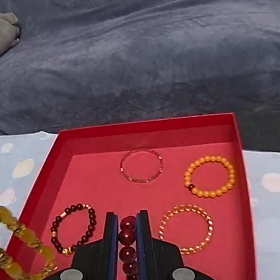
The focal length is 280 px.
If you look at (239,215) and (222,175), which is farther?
(222,175)

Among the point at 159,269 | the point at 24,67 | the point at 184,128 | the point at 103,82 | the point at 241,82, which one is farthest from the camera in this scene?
the point at 24,67

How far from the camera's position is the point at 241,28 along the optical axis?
0.759 metres

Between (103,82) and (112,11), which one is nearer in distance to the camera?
(103,82)

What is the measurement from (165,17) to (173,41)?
0.630 feet

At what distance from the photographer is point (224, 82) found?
0.783 meters

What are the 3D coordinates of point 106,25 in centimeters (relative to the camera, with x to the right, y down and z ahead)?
(-12.4, -44.3, 102.2)

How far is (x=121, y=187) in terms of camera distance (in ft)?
1.152

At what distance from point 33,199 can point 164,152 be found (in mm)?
181

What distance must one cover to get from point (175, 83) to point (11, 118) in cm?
58.6

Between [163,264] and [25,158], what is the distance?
414mm

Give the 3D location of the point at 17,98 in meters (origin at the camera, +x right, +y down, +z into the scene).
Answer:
(-0.424, -0.146, 0.913)

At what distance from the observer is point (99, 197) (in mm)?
348

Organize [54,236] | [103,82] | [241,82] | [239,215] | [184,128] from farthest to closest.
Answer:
[103,82], [241,82], [184,128], [54,236], [239,215]

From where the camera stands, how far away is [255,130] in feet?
1.237

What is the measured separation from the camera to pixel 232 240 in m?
0.260

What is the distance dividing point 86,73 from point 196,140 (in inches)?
22.47

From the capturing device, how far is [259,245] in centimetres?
25.0

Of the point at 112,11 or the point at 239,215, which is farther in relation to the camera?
the point at 112,11

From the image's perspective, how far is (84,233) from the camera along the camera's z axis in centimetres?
31.0

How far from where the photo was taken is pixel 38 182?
32.9 centimetres

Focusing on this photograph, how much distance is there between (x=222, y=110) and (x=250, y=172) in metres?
0.546

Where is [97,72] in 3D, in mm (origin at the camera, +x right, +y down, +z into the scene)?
(-126, -207, 837)
